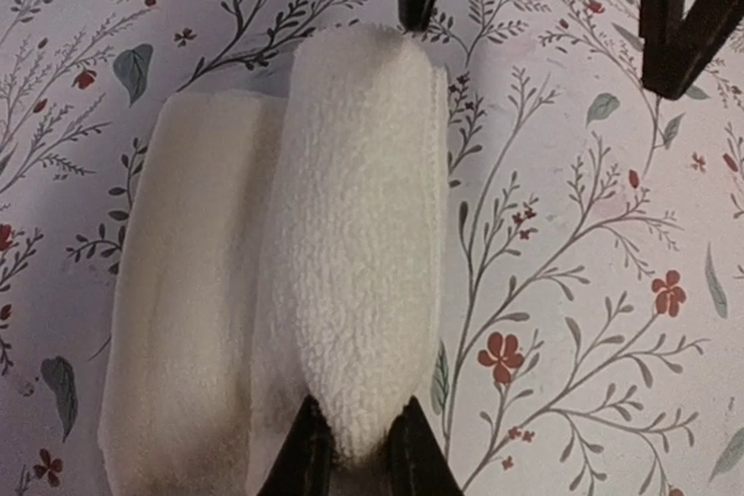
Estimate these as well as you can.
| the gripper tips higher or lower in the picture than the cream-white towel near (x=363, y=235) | lower |
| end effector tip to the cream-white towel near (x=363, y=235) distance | 43 mm |
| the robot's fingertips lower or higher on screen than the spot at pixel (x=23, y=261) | lower |
